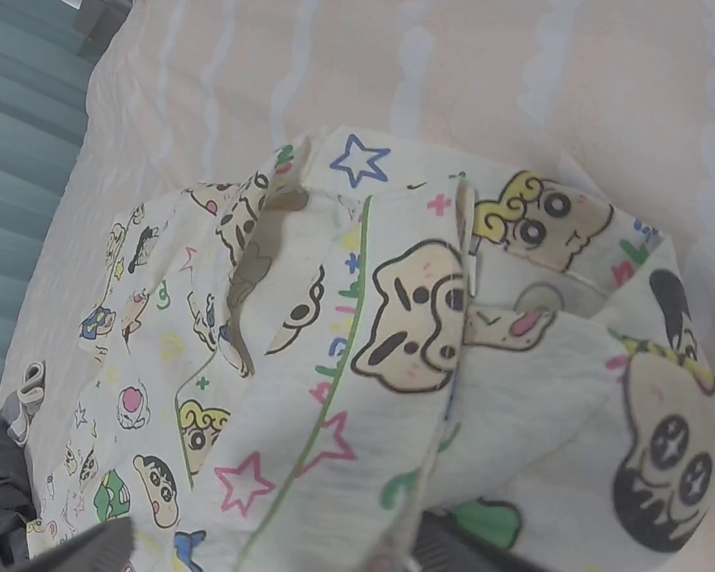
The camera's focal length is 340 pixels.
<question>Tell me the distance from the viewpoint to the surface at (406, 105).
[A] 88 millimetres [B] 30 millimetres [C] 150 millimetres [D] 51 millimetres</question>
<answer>C</answer>
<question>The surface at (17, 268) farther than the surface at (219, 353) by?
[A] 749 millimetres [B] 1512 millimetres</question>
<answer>A</answer>
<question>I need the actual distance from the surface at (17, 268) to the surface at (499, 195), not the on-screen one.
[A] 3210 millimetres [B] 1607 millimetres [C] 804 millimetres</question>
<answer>B</answer>
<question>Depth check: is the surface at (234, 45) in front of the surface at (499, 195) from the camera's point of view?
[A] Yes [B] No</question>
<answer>B</answer>
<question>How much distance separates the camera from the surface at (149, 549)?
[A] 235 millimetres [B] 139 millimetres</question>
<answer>B</answer>
